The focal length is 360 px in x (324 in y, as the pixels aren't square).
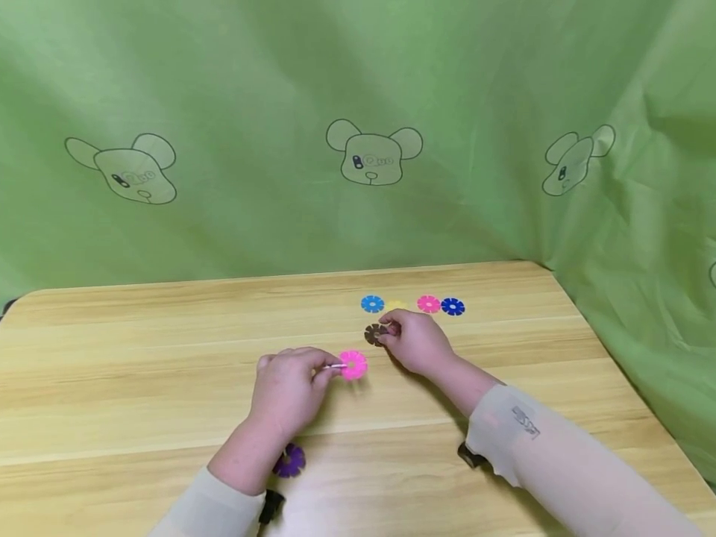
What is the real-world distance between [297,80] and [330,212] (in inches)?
9.01

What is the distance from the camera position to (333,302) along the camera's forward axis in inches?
25.64

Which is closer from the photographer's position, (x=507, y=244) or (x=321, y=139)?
(x=321, y=139)

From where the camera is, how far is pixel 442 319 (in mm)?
639

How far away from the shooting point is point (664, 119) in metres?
0.461

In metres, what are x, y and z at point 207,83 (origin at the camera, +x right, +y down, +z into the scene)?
(-0.162, -0.222, 0.379)

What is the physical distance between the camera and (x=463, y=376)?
461 mm

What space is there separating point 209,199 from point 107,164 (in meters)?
0.130

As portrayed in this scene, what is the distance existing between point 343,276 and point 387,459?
33.9 centimetres

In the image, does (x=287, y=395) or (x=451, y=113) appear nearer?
(x=287, y=395)

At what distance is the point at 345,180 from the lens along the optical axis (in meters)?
0.527

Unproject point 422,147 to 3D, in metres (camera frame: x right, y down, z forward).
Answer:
(0.082, -0.172, 0.465)

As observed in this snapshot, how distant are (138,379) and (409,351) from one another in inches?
15.86

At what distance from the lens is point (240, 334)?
58.5 centimetres

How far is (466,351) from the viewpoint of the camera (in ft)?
1.954

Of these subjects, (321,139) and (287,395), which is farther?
(321,139)

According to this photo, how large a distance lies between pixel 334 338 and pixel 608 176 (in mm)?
491

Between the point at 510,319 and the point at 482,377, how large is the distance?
0.715 feet

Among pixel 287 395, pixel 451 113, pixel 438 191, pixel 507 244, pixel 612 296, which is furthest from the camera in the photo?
pixel 507 244

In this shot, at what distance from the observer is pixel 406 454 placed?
0.480 metres

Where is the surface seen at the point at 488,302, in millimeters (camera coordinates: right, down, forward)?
(238, 69, 671)

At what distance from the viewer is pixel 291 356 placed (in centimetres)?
41.7

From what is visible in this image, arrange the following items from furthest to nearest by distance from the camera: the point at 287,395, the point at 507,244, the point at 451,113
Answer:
the point at 507,244
the point at 451,113
the point at 287,395
